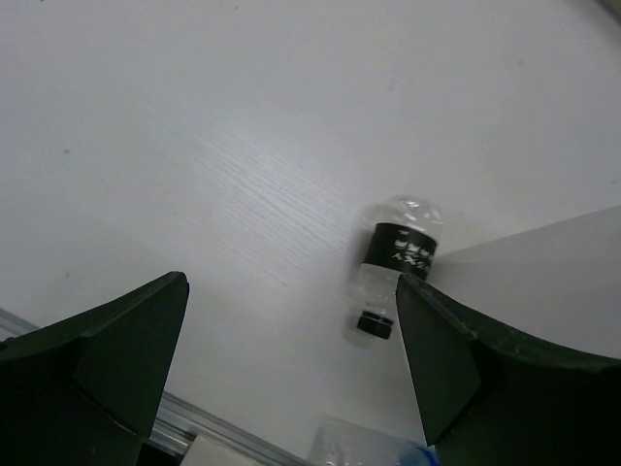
Work out how far the bin at (364, 449) is from the camera's viewpoint. Use cm. Round it.
37 cm or so.

In this image, is the surface at (133, 95) over 60 cm away from the camera? Yes or no?
no

Tell me which of the surface at (442, 243) and the surface at (307, 384) is more distant from the lens.
Farther: the surface at (442, 243)

For this photo, is the surface at (114, 343) or the surface at (115, 259) closer to the camera?
The surface at (114, 343) is the nearer one.

Checking: how far is the metal rail at (223, 428) from my camera right now? Use cm. Round it.
Close to 34 cm.

Depth reading at the surface at (364, 266)? Use cm. Round it.
About 36 cm from the camera.

Measure the straight-line distance from the metal rail at (223, 428) to the bin at (364, 449). Use cm. Round it.
The distance is about 14 cm.

